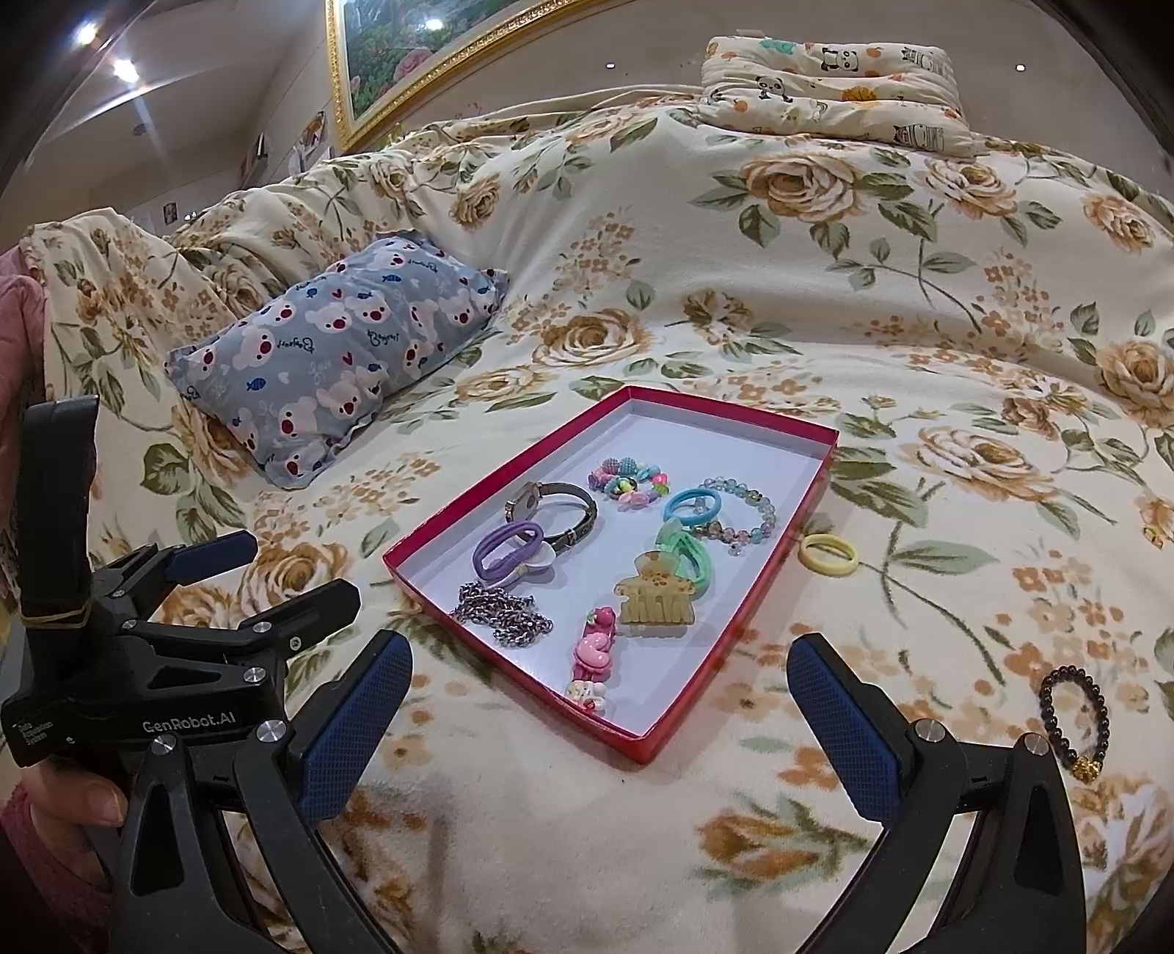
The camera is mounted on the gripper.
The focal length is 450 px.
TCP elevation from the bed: 81 millimetres
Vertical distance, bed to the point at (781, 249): 172 millimetres
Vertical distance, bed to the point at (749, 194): 255 millimetres
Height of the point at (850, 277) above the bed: 140 millimetres
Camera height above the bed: 179 millimetres
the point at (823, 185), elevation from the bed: 272 millimetres
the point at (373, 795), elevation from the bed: 0 millimetres
